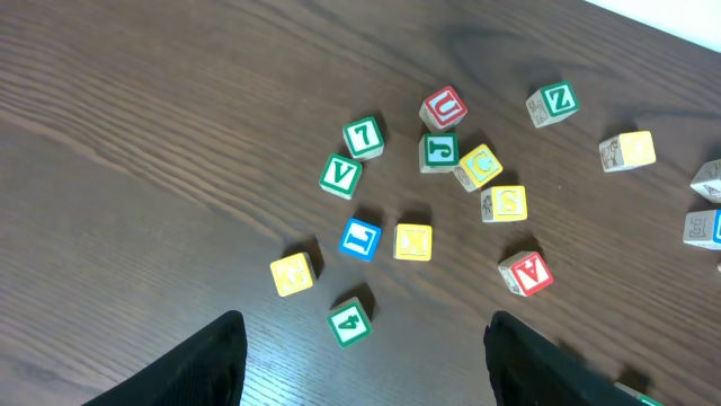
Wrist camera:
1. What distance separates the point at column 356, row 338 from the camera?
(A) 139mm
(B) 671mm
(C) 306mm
(C)
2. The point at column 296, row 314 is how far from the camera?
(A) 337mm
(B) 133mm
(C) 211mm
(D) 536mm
(A)
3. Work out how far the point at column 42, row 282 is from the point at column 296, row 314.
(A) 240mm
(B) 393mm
(A)
